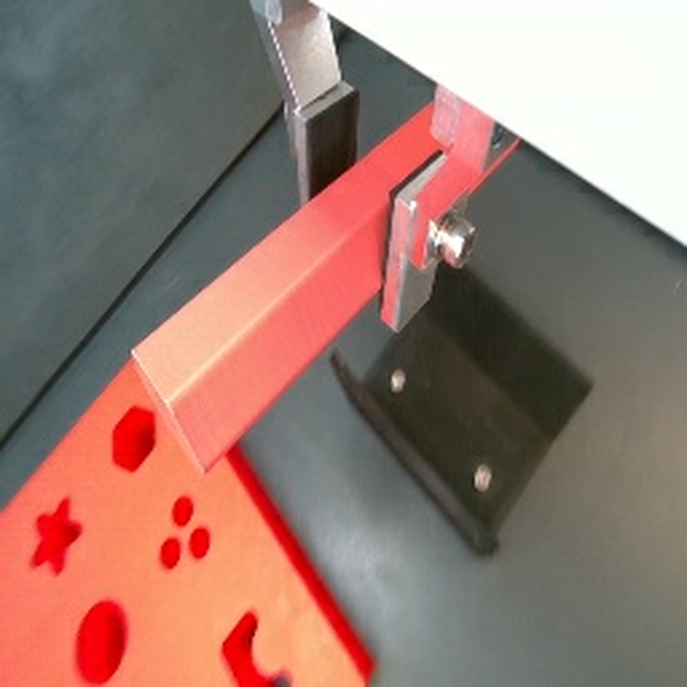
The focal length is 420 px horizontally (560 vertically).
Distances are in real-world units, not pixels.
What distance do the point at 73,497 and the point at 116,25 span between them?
0.283m

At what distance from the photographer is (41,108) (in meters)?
0.335

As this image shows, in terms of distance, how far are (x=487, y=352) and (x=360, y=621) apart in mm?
161

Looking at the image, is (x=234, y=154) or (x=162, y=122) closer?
(x=162, y=122)

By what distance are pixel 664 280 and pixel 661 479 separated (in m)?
0.107

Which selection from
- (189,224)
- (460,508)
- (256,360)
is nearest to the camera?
(256,360)

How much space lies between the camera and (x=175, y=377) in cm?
10.1

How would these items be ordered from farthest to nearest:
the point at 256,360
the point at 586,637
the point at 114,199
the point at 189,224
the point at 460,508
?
1. the point at 189,224
2. the point at 114,199
3. the point at 586,637
4. the point at 460,508
5. the point at 256,360

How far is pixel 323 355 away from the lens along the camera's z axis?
0.333 metres

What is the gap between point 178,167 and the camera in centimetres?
38.1

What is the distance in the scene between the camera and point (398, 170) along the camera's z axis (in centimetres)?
14.0

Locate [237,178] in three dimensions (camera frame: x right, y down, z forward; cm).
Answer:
(-9.3, -12.0, 40.0)

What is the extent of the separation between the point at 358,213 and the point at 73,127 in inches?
12.90

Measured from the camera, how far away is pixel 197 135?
38.2 centimetres

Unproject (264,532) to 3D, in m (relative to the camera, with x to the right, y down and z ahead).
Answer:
(-0.043, 0.085, 0.256)

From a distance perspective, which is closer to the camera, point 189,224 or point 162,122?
point 162,122

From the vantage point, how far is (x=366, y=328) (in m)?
0.333

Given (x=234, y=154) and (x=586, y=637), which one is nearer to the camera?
(x=586, y=637)

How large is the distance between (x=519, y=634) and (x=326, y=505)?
0.137 metres

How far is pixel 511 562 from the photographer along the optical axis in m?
0.268

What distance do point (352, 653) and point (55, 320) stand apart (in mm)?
322

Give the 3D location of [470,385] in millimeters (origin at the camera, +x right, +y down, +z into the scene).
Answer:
(96, 21, 297)

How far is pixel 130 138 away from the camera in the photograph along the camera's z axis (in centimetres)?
36.2
